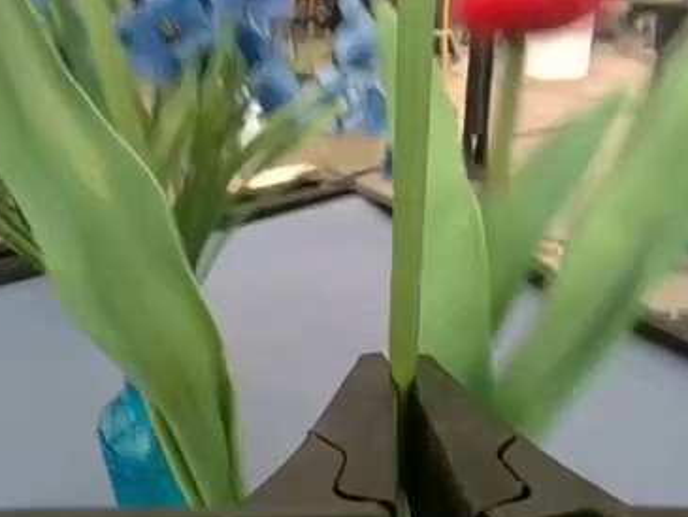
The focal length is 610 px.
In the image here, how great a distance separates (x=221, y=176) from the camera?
0.805ft

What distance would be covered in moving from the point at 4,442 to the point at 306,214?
1.505 feet

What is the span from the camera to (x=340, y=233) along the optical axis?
730mm

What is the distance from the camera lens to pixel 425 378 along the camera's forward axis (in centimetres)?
9.2

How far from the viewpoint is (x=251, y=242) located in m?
0.706

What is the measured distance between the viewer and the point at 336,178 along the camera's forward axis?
2.889 feet

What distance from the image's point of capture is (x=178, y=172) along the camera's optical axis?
0.239 m

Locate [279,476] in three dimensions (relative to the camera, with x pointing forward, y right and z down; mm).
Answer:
(63, -7, 23)

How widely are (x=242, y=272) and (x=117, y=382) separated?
20.2 cm

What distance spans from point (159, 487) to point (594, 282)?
24.4 centimetres

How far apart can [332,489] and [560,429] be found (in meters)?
0.388

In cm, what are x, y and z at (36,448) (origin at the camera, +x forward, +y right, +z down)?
(39.8, -20.5, 12.6)

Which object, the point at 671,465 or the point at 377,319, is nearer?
the point at 671,465

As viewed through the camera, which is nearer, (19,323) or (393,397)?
(393,397)

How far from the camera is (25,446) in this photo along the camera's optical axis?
1.314 feet

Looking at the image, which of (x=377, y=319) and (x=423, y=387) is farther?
(x=377, y=319)

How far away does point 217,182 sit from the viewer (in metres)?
0.246

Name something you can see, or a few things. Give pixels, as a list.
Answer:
- thin green stem (402, 323)
